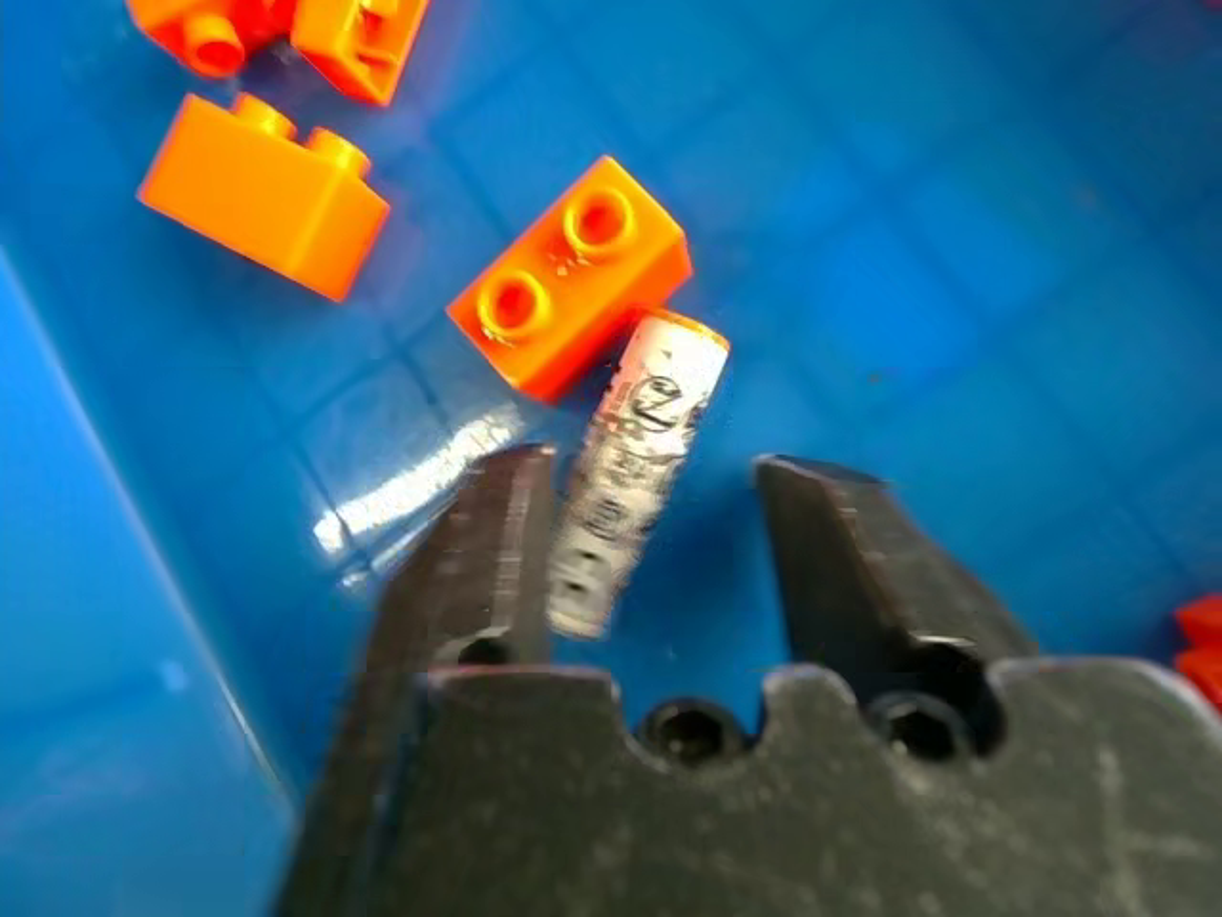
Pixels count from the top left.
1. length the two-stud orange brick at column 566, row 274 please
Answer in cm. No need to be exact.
Around 3 centimetres long.
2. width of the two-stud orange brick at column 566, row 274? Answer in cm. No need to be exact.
It's about 2 centimetres across.
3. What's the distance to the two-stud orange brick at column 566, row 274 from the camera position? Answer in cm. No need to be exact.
That's 10 centimetres.
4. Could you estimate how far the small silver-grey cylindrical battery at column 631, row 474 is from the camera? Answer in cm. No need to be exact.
That's 11 centimetres.
